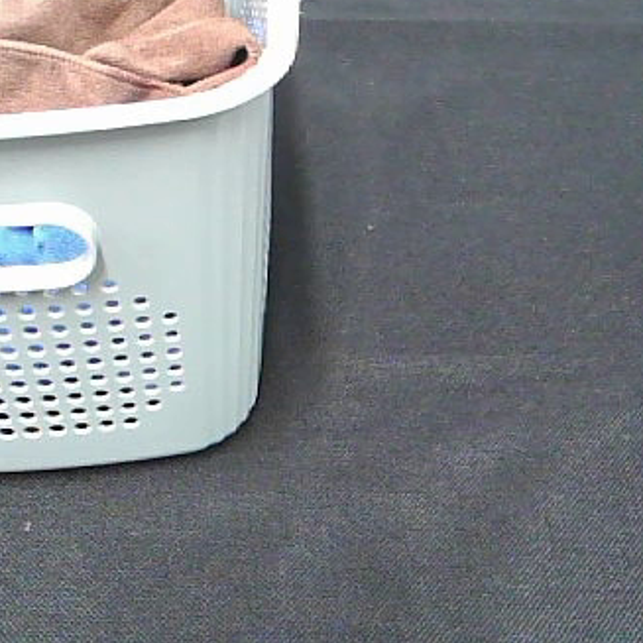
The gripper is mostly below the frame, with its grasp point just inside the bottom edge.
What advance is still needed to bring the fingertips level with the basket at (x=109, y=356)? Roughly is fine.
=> 251 millimetres
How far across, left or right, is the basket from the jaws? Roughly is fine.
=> left by 66 millimetres
